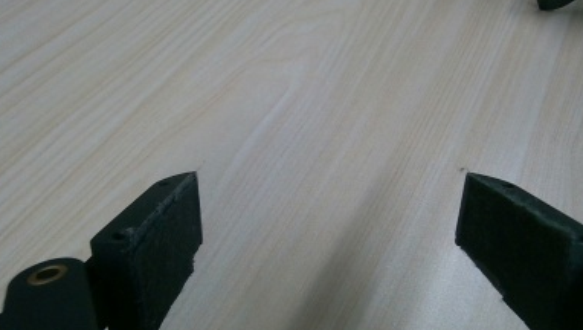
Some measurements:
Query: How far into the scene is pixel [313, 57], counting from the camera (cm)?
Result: Around 19.2 centimetres.
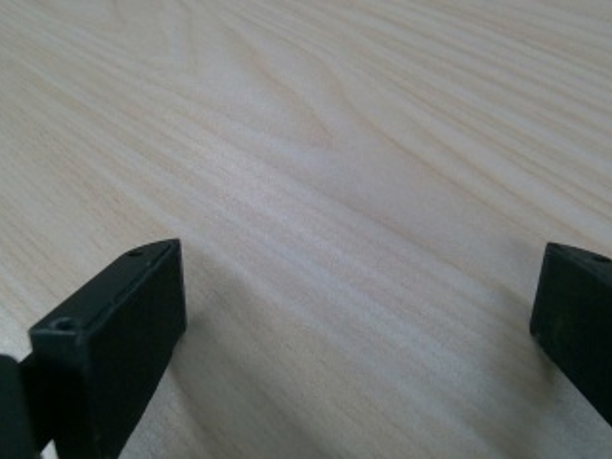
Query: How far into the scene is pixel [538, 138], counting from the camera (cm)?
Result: Around 12.6 centimetres.
